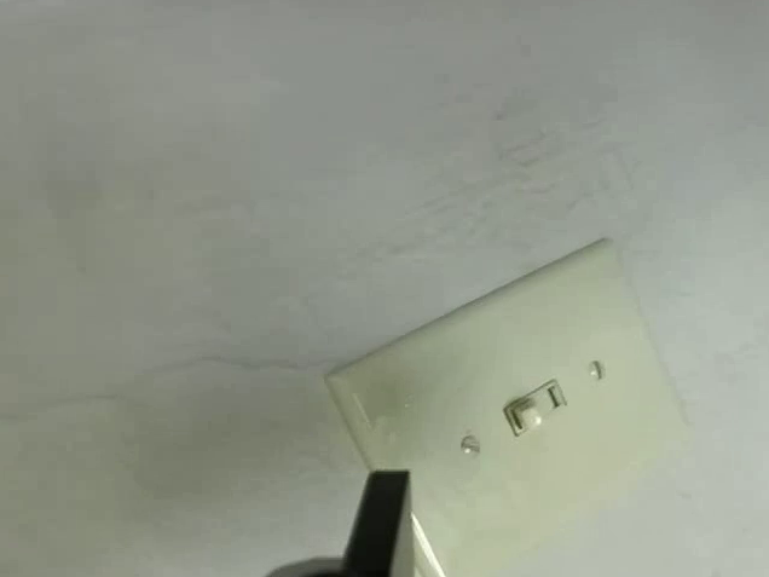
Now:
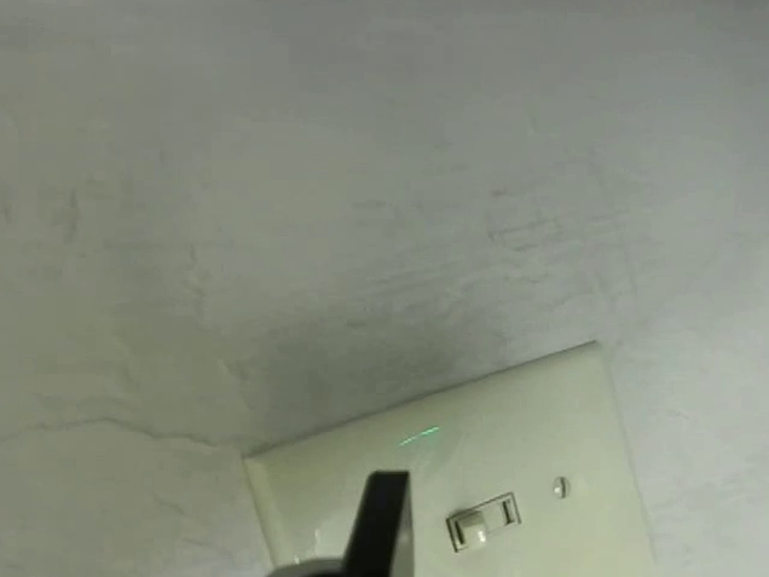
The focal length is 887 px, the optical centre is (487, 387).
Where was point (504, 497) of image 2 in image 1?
[550, 384]
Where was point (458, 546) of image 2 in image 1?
[517, 431]
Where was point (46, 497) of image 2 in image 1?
[172, 429]
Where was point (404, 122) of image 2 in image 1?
[409, 64]
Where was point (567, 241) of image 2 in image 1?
[567, 151]
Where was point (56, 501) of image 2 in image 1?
[180, 431]
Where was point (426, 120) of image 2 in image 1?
[427, 59]
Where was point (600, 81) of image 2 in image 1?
[573, 2]
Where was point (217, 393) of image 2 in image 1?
[294, 324]
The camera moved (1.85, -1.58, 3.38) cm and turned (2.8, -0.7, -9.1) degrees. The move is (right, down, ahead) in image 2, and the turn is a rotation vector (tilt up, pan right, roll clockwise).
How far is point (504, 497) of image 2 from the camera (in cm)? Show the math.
In image 1: (550, 384)
Lens distortion: small
Without the rotation = (550, 384) rotated by (-2.8, 0.7, 9.1) degrees = (557, 438)
Shift in y = 438 - 497 = -59 px
Pixels from centre = 438 - 387 = 51 px
Depth = (focal length * move down - pixels from centre * move ahead) / shift = (887 * (-1.58) - 51 * 3.38) / (-59) = (-1401.46 - 172.38) / (-59) = -1573.84 / (-59) = 26.7 cm
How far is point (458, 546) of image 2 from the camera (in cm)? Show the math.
In image 1: (517, 431)
Lens distortion: small
Without the rotation = (517, 431) rotated by (-2.8, 0.7, 9.1) degrees = (517, 480)
Shift in y = 480 - 546 = -66 px
Pixels from centre = 480 - 387 = 93 px
Depth = (focal length * move down - pixels from centre * move ahead) / shift = (887 * (-1.58) - 93 * 3.38) / (-66) = (-1401.46 - 314.34) / (-66) = -1715.8 / (-66) = 26.0 cm
